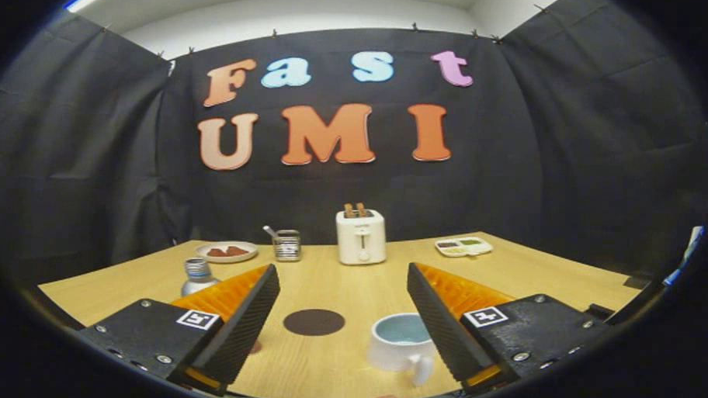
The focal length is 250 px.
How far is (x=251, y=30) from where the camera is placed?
109.4cm

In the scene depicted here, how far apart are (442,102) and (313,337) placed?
3.288ft

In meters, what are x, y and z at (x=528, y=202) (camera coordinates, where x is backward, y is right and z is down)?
(-0.910, 0.751, 0.036)

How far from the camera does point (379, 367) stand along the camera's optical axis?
0.24 meters

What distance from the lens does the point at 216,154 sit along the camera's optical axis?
2.999 feet

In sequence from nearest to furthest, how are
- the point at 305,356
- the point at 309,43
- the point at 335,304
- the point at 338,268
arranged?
the point at 305,356 → the point at 335,304 → the point at 338,268 → the point at 309,43

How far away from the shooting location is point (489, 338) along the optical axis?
6.4 centimetres

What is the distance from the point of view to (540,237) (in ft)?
2.99

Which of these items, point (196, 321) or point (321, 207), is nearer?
point (196, 321)

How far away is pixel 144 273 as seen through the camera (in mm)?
507

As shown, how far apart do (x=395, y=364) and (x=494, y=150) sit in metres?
0.99

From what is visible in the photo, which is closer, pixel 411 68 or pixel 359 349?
pixel 359 349

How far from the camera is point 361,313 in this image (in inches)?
15.94

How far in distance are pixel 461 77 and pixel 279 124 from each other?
817 millimetres

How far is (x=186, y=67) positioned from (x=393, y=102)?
1.05 metres

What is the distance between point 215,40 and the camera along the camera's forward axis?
107.5cm

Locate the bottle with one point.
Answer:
(197,275)

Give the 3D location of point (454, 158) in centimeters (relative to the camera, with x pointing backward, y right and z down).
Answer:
(-92.7, 39.4, -17.3)

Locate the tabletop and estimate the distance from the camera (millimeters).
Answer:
(530,271), 458 millimeters
